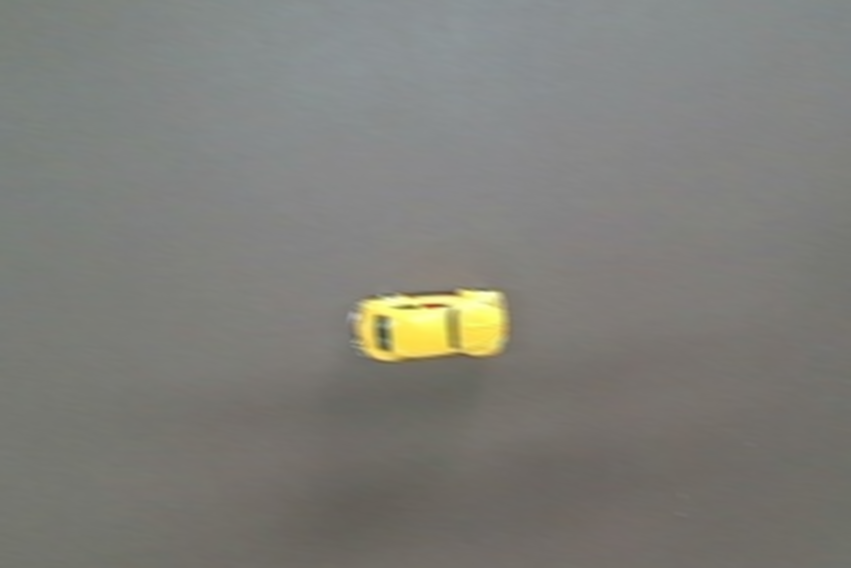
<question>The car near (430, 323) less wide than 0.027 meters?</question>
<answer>no</answer>
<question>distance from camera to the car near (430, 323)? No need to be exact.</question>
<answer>About 0.59 meters.</answer>
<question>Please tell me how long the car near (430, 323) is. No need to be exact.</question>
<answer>Approximately 0.11 meters.</answer>
